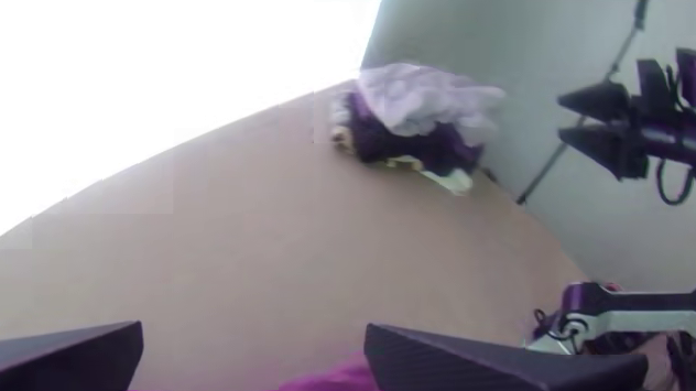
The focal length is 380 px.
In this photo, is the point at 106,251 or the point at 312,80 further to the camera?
the point at 312,80

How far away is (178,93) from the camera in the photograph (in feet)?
2.533

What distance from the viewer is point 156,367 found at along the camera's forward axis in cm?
35.5

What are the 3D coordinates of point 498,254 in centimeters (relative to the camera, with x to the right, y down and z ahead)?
(27.9, 9.9, 65.3)

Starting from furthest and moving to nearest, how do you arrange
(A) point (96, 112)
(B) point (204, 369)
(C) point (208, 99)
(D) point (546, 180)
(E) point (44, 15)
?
(D) point (546, 180), (C) point (208, 99), (A) point (96, 112), (E) point (44, 15), (B) point (204, 369)

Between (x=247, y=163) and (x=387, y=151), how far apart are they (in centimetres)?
25.0

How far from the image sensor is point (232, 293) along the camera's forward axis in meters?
0.451

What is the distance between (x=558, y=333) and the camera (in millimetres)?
501

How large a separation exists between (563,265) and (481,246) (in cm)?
22.9

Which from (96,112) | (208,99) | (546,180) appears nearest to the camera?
(96,112)

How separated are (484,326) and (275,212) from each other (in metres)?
0.368

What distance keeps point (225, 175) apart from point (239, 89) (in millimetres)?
421

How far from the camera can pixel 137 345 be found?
0.088m

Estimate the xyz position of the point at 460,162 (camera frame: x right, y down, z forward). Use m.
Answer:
(0.218, -0.065, 0.707)

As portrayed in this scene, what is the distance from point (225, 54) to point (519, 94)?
918mm

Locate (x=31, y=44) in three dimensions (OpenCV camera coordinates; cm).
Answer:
(-49.9, -27.9, 43.4)

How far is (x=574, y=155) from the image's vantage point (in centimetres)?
117.2

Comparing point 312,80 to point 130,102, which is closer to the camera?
point 130,102

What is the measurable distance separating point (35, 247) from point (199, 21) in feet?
1.827

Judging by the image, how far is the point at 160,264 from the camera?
1.452 feet

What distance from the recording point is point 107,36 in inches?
21.76

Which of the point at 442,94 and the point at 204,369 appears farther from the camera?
the point at 442,94

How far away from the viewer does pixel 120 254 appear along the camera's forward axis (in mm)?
431
